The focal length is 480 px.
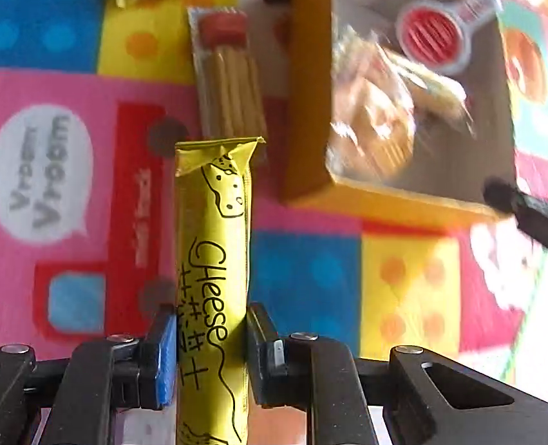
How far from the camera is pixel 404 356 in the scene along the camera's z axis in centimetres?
9.6

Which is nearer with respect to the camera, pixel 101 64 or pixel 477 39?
pixel 101 64

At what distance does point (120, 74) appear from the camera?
0.996 feet

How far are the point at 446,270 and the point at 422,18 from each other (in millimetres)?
201

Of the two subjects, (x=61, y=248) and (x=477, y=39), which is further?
(x=477, y=39)

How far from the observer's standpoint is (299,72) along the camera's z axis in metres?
0.33

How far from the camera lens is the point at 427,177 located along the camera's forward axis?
370mm

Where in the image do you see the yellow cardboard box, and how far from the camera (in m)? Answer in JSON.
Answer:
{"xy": [305, 66], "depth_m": 0.321}

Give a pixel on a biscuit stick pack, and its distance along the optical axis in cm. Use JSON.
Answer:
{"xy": [228, 77], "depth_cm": 30.9}

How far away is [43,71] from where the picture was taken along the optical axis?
28.4 cm

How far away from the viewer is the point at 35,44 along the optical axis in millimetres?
283

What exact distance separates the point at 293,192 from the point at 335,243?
5.5 centimetres

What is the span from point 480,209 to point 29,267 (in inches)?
11.81

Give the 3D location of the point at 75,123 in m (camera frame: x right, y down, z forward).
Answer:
(-0.128, -0.064, 0.289)

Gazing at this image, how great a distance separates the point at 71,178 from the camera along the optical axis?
0.28 meters

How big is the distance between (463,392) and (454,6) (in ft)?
1.13

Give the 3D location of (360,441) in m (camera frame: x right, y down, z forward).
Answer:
(0.014, 0.034, 0.068)

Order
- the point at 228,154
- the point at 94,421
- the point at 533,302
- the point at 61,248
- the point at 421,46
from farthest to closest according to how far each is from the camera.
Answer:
1. the point at 533,302
2. the point at 421,46
3. the point at 61,248
4. the point at 228,154
5. the point at 94,421

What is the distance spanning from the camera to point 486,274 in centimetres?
40.0
